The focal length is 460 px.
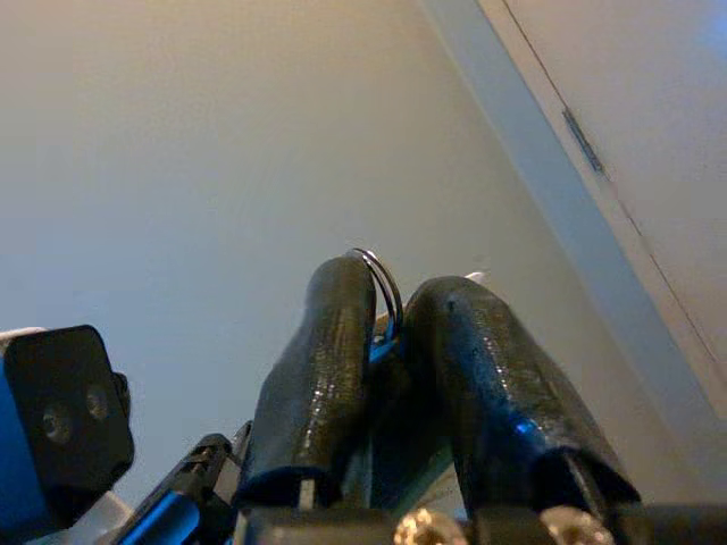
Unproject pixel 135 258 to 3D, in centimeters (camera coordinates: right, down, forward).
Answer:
(-31.2, -1.2, 63.3)

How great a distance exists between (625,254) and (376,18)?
0.701 meters

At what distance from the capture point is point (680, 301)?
904mm

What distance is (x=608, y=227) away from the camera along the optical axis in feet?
3.200

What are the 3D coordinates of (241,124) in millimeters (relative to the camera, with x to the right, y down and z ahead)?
(-192, -227, 731)

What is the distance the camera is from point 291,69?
30.76 inches

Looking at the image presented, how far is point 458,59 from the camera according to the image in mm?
974

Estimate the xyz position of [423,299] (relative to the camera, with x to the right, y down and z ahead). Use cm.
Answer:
(1.2, 0.6, 8.7)

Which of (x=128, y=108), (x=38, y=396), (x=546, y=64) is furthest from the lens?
(x=546, y=64)

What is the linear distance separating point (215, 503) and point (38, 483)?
1.61 inches

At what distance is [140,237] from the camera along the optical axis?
2.103 feet

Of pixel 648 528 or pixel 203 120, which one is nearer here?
pixel 648 528

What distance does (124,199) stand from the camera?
640 millimetres

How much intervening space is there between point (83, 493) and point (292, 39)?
81.3cm

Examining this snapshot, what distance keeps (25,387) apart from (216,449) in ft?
0.176

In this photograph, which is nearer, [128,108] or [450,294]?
[450,294]

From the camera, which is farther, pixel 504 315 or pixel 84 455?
pixel 84 455

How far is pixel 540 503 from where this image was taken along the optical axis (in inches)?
2.69

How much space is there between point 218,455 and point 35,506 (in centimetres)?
4.5

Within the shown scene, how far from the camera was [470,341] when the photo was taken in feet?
0.225

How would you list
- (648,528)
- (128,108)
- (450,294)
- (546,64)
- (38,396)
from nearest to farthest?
(648,528)
(450,294)
(38,396)
(128,108)
(546,64)

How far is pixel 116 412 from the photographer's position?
0.467 ft

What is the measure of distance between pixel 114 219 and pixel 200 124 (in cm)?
19.4
